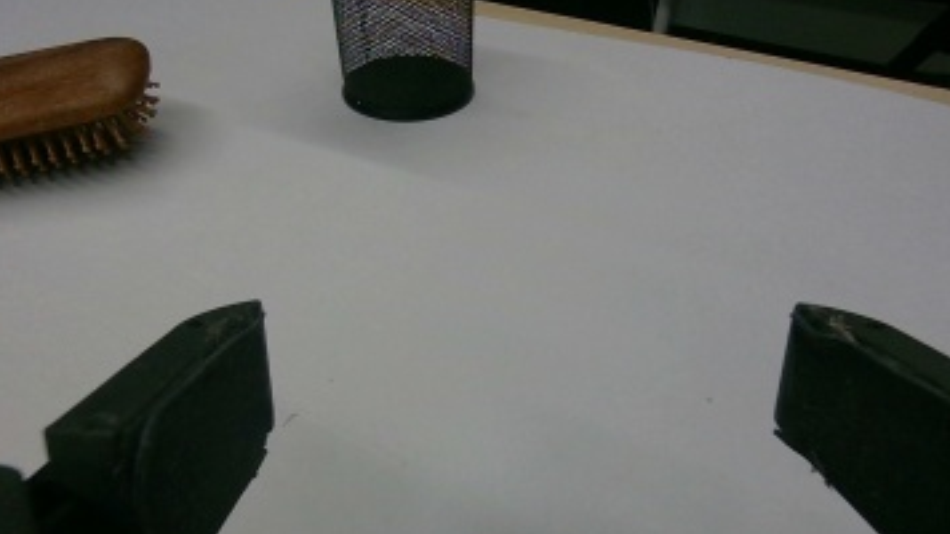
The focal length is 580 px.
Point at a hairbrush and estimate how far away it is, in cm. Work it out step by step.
Pixel: (14, 116)
Endpoints: (16, 57), (38, 172)
Size in the image = sqrt((38 - 16)^2 + (172 - 57)^2) = 117 px
True size ≈ 5.9 cm
Distance from the camera = focal length * true size / size in the image = 580 * 5.9 / 117 = 29.2 cm
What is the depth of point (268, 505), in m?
0.172
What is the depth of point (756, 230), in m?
0.273
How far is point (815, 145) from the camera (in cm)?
33.1
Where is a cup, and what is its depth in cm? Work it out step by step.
Pixel: (404, 9)
Endpoints: (340, 45), (470, 45)
Size in the image = 470 - 340 = 130 px
True size ≈ 7.4 cm
Distance from the camera = focal length * true size / size in the image = 580 * 7.4 / 130 = 33.0 cm
